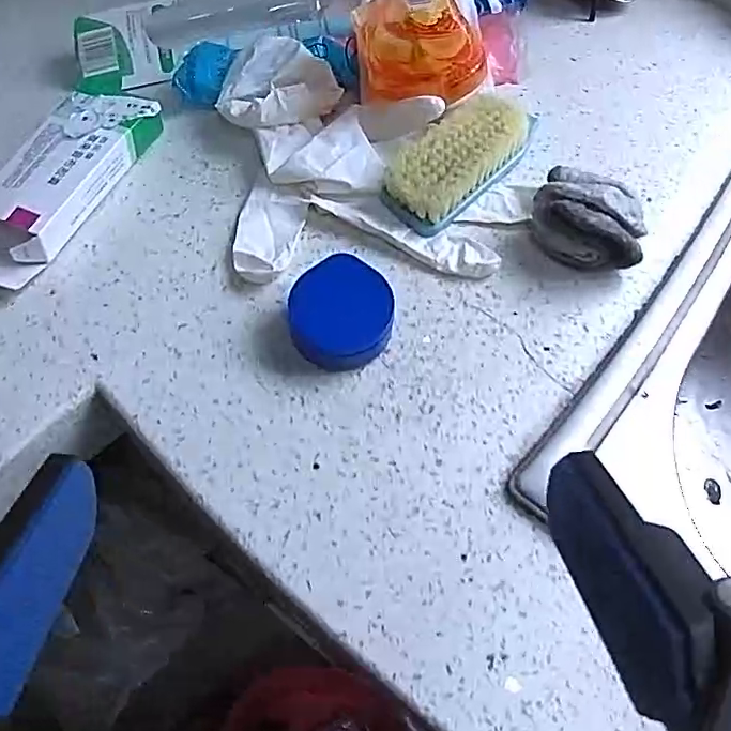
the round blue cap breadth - 2in.
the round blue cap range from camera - 10in.
